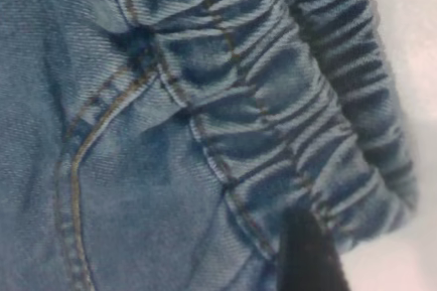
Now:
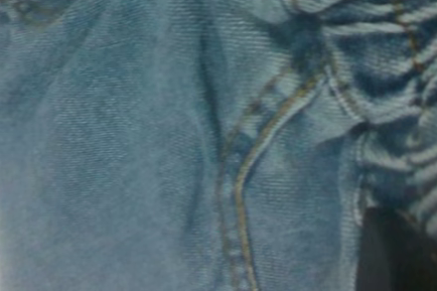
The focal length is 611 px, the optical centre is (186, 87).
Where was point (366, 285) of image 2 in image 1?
on the gripper
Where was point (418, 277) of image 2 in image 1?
on the gripper
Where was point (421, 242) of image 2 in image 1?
on the gripper
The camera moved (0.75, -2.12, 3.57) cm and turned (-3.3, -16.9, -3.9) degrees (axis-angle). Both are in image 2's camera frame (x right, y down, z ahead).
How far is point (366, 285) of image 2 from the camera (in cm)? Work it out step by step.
Same point in image 1: it moves with the camera, so can't triangulate
Estimated depth ~ 11.5 cm
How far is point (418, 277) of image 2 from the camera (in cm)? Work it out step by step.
Same point in image 1: it moves with the camera, so can't triangulate
Estimated depth ~ 9.5 cm
